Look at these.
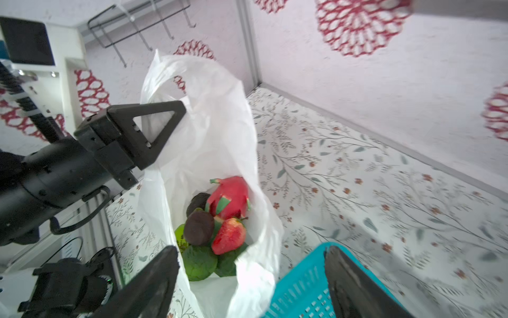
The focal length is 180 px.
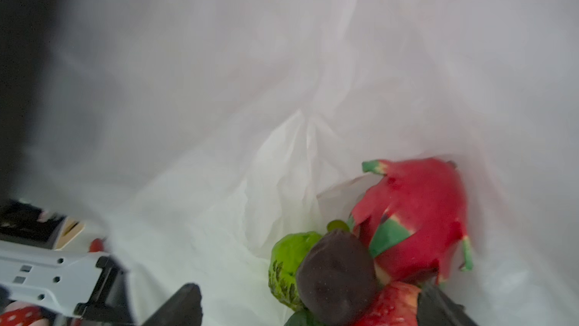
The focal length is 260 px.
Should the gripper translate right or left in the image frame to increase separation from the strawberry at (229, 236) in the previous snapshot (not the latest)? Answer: right
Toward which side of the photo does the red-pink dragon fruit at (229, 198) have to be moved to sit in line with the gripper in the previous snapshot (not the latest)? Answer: right
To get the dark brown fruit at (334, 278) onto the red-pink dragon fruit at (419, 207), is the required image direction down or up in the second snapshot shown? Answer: up
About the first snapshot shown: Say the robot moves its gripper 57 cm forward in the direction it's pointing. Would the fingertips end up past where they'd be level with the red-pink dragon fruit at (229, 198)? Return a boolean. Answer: true
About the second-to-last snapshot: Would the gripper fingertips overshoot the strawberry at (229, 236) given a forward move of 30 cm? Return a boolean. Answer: true
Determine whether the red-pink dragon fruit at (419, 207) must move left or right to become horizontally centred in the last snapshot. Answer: left
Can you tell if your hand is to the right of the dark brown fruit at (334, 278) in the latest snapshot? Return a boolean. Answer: false
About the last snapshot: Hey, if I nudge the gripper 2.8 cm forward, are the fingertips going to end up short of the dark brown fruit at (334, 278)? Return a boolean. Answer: true
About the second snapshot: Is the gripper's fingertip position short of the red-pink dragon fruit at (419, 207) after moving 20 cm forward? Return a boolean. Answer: false
